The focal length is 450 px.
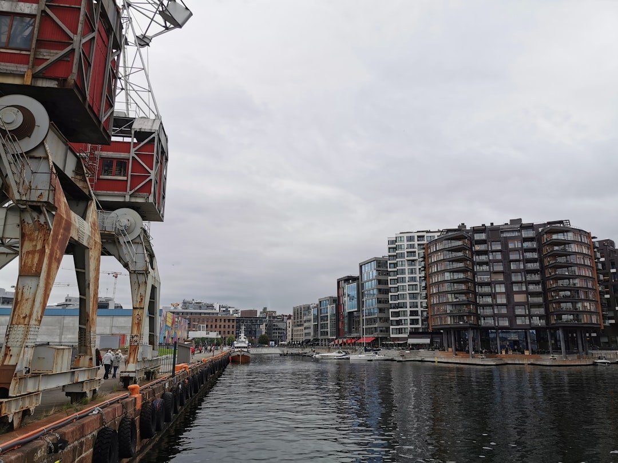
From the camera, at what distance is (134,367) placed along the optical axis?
84.7ft

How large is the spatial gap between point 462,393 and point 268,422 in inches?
804

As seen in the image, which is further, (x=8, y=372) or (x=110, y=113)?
(x=110, y=113)

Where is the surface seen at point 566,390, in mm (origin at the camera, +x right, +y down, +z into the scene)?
(23737, 14622, 41688)

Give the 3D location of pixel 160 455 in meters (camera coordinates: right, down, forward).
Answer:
(-6.24, 9.41, 19.02)

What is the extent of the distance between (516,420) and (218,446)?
16993 mm

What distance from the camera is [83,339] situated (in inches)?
741

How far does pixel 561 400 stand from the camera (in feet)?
113

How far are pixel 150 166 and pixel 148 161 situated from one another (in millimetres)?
463

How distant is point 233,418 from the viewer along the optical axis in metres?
27.9

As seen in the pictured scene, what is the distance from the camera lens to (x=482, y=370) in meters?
68.5

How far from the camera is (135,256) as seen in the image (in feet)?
98.7

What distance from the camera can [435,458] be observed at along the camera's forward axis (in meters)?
18.3

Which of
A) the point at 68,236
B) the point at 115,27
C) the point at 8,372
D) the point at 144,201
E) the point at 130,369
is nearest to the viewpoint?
the point at 8,372

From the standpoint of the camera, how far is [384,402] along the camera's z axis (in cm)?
3434

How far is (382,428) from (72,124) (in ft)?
69.0

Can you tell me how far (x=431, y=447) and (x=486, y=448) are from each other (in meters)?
2.31

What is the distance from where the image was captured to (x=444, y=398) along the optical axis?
35.7 m

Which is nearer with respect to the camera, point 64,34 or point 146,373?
point 64,34

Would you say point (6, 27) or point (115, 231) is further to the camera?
point (115, 231)

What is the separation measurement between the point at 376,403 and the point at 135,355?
1774 cm

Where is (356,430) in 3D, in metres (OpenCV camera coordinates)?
(2.49, 10.52, 23.89)

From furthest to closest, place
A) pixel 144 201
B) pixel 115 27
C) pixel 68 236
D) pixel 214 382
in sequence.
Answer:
pixel 214 382, pixel 144 201, pixel 115 27, pixel 68 236
